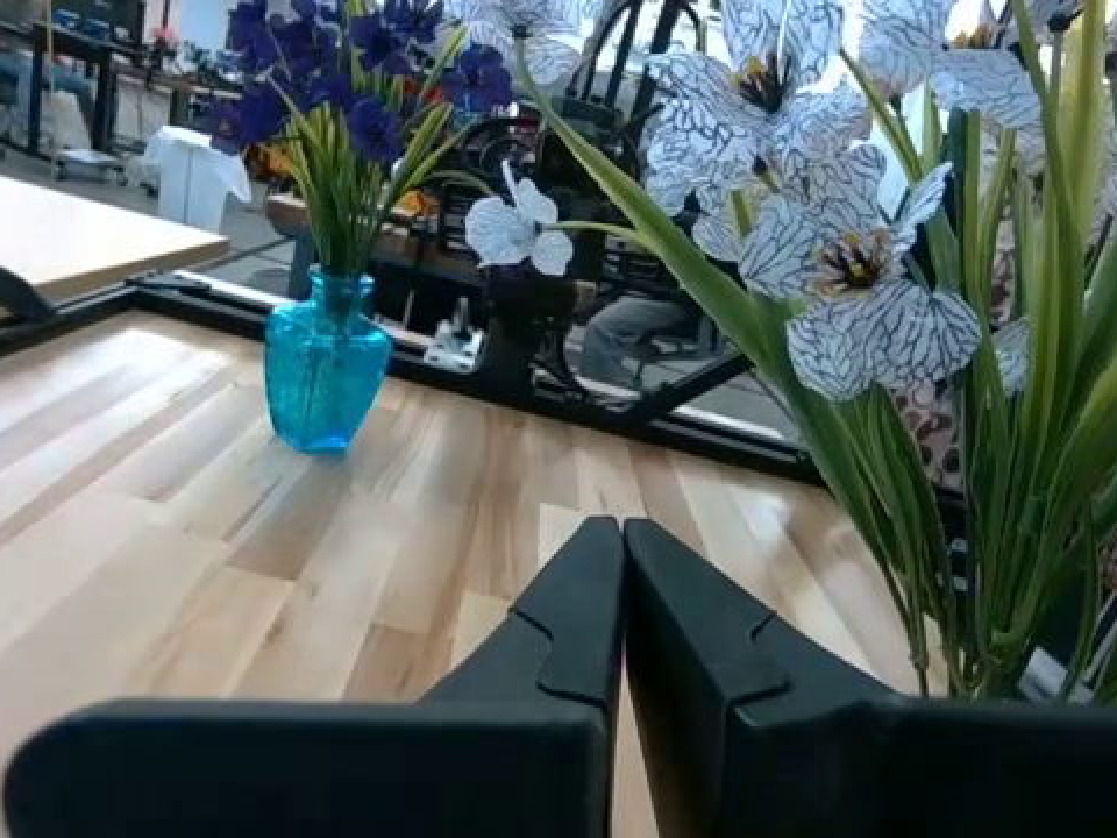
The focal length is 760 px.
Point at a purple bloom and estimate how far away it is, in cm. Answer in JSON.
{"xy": [371, 119], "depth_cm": 44.8}
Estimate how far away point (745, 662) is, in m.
0.065
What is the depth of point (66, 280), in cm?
76.5
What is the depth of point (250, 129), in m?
0.457
